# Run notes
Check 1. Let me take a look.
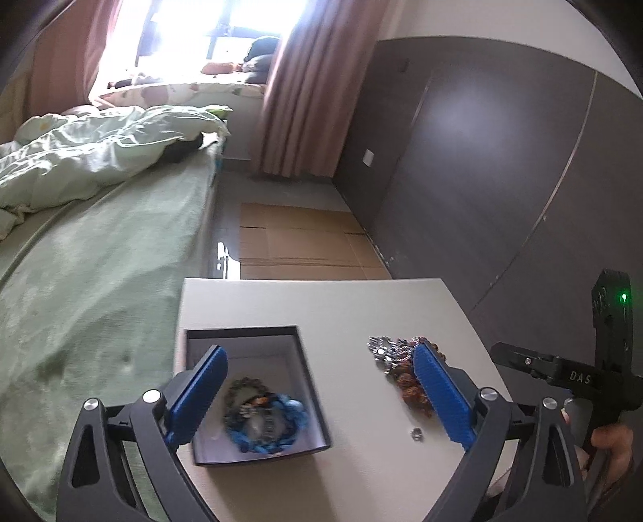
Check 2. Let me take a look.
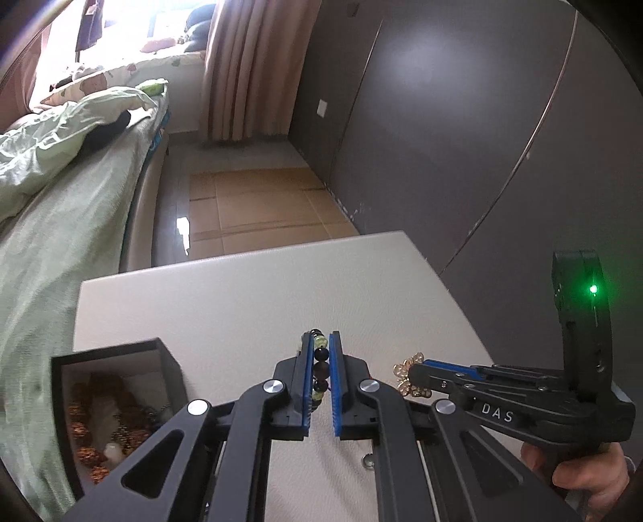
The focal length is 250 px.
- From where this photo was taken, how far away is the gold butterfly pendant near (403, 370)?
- Along the camera's viewing axis, the gold butterfly pendant near (403, 370) is 18.7 cm out.
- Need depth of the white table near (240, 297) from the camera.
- Seen from the camera, the white table near (240, 297) lies at a depth of 23.2 cm.
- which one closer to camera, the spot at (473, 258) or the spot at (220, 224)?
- Comparing the spot at (473, 258) with the spot at (220, 224), the nearer to the camera is the spot at (473, 258).
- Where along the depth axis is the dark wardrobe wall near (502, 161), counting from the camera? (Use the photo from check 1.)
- The depth of the dark wardrobe wall near (502, 161) is 56.2 cm.
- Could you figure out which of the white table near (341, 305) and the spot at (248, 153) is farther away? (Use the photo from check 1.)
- As for the white table near (341, 305) and the spot at (248, 153), the farther away is the spot at (248, 153).
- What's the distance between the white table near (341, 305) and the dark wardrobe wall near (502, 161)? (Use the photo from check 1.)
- The white table near (341, 305) and the dark wardrobe wall near (502, 161) sit about 71.2 cm from each other.
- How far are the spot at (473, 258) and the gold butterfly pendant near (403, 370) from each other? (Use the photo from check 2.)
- The 3D distance between the spot at (473, 258) and the gold butterfly pendant near (403, 370) comes to 54.7 cm.
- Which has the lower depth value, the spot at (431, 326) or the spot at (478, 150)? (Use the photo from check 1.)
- Between the spot at (431, 326) and the spot at (478, 150), the one closer to the camera is the spot at (431, 326).
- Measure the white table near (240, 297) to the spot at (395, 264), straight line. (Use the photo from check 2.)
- Going straight from the white table near (240, 297) to the spot at (395, 264) covers 19.6 cm.
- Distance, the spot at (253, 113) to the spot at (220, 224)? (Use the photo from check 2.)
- Straight-line distance, the spot at (253, 113) to the spot at (220, 224): 85.0 cm.
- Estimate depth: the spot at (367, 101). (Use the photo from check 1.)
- The z-distance from the camera to the spot at (367, 101) is 125.3 cm.
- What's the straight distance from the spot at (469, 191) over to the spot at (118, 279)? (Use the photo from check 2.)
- The distance from the spot at (469, 191) to the spot at (118, 279) is 74.9 cm.
